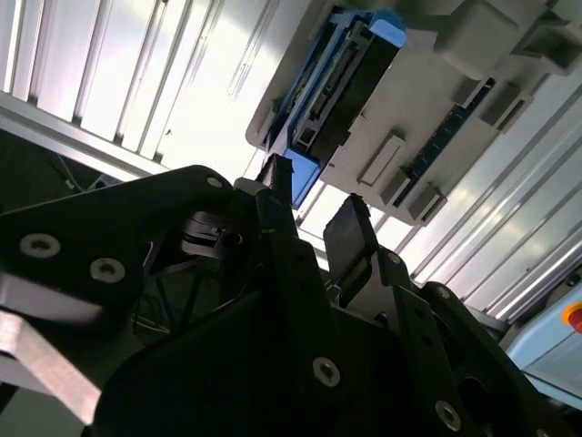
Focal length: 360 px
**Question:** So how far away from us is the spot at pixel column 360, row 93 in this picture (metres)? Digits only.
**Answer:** 0.177

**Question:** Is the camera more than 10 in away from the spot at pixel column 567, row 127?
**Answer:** Yes.

